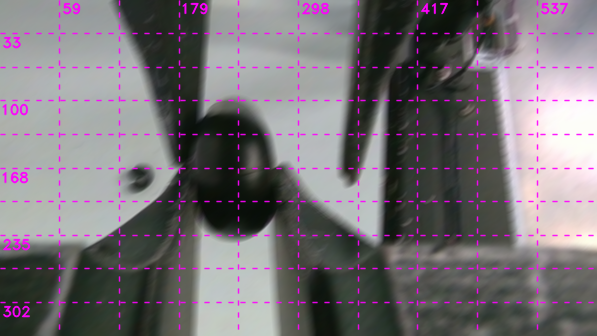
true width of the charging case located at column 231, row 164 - 0.02 metres
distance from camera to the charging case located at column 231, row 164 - 0.11 metres
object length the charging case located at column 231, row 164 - 0.04 metres
